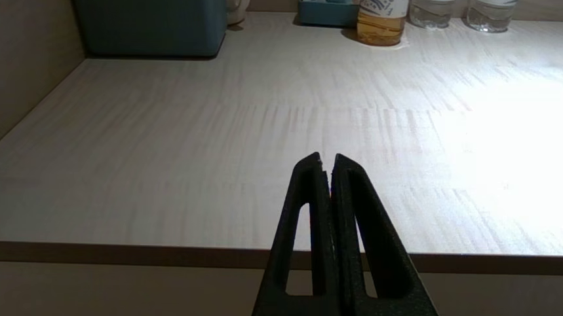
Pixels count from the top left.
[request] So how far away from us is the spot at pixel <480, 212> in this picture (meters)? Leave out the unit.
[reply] 0.283
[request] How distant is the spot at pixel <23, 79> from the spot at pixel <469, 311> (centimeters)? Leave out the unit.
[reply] 40.4
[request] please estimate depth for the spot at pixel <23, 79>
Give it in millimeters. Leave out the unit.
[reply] 377
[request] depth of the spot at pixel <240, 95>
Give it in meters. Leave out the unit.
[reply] 0.420
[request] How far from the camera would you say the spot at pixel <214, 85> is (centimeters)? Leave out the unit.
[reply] 43.5
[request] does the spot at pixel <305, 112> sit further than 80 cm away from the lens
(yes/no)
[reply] no
